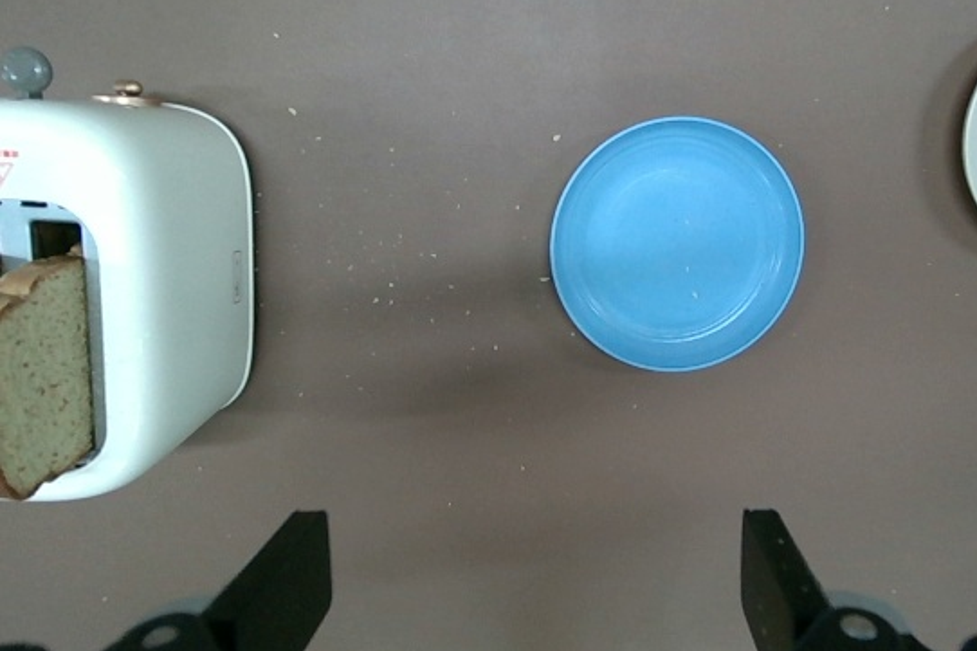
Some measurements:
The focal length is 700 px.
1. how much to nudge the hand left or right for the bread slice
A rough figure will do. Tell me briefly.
It's 0.26m left.
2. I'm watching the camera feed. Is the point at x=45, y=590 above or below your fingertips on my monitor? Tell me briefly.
The point at x=45, y=590 appears below the fingertips in the picture.
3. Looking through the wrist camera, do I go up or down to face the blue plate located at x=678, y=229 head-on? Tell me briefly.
Shift up, then it points at the blue plate.
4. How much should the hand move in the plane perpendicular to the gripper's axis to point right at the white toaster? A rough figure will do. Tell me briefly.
That's 0.23m left and 0.09m up.
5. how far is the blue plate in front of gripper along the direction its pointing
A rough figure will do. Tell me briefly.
0.39m more.
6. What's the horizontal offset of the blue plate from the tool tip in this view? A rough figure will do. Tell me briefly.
About 0.09m right.
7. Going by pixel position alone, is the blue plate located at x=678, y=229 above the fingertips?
Yes.
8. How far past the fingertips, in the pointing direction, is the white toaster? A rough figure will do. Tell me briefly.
About 0.21m along the axis.
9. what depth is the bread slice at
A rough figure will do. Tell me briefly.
Approximately 0.35m.
